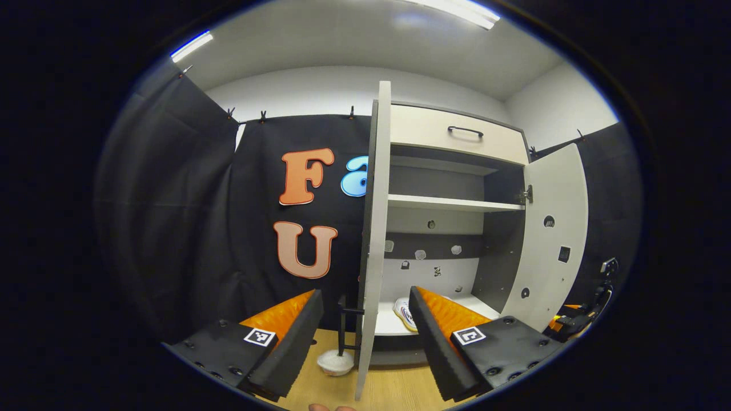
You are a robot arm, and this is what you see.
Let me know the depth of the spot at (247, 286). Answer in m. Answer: about 0.755m
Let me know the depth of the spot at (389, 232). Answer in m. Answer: about 0.715m
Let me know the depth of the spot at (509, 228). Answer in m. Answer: about 0.508m
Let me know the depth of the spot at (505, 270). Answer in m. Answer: about 0.484m
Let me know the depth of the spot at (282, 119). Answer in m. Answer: about 0.883m
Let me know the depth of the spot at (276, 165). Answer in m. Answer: about 0.850m
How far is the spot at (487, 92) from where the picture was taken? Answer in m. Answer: about 1.225m
